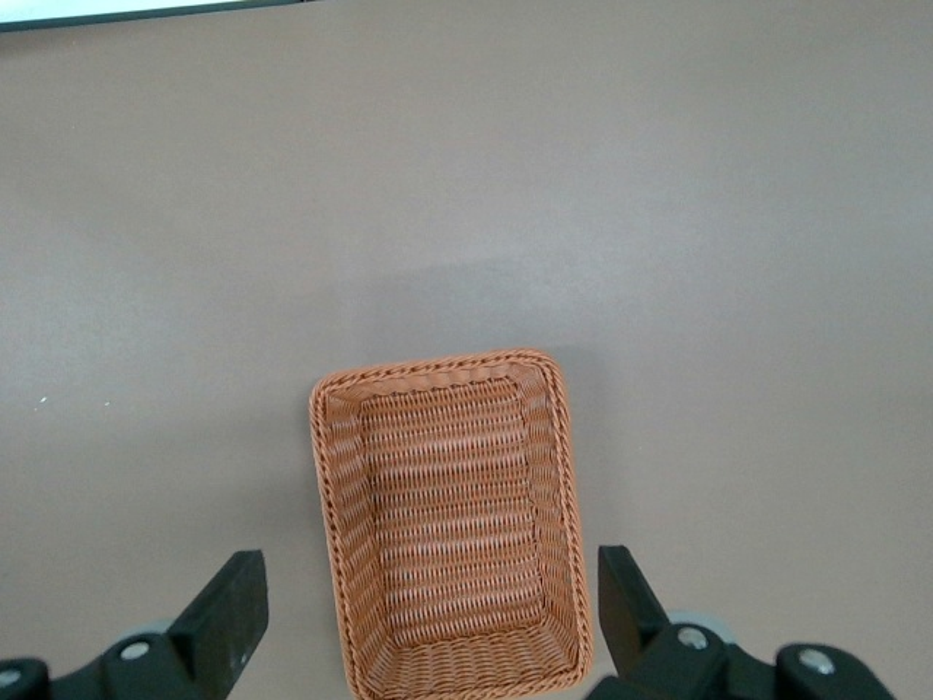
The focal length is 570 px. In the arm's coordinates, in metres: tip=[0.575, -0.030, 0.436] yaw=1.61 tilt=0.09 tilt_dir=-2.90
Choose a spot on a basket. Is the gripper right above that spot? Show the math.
Basket: pixel (445, 465)
Spot straight below the gripper: (463, 396)
Offset right in the image ≈ -0.020 m
Offset up in the image ≈ -0.074 m
Image right, in the arm's axes = (cos(yaw), sin(yaw)) = (cos(1.61), sin(1.61)) = (-0.039, 0.999)
Image up, in the arm's axes = (-sin(yaw), cos(yaw)) = (-0.999, -0.039)
Move = offset right × image right + offset up × image up = -0.020 × (-0.039, 0.999) + (-0.074) × (-0.999, -0.039) = (0.075, -0.017) m
New position = tip + move = (0.575, -0.030) + (0.075, -0.017) = (0.650, -0.047) m
Length of the move = √(0.075² + (-0.017)²) = 0.077 m
Lined up (within 0.02 m)? 0.077 ≥ 0.02, so no
